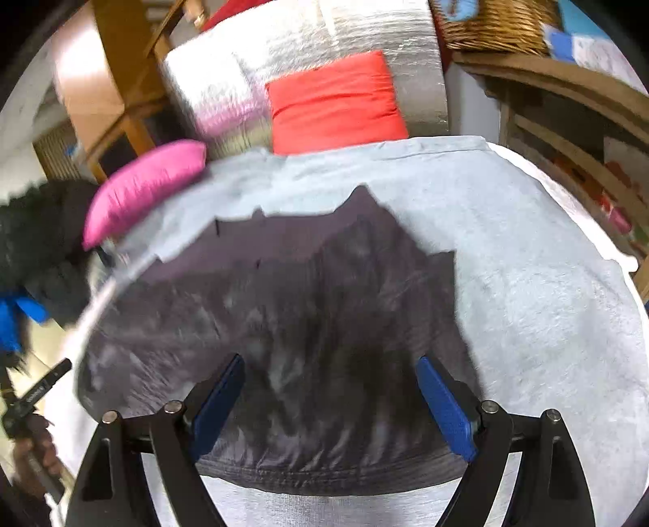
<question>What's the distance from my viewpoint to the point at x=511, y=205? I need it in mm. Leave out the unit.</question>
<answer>252</answer>
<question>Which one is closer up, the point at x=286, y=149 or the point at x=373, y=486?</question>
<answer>point at x=373, y=486</answer>
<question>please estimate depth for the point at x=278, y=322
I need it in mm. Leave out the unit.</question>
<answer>187</answer>
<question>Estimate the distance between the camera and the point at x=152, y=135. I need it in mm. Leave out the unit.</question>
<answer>676</answer>
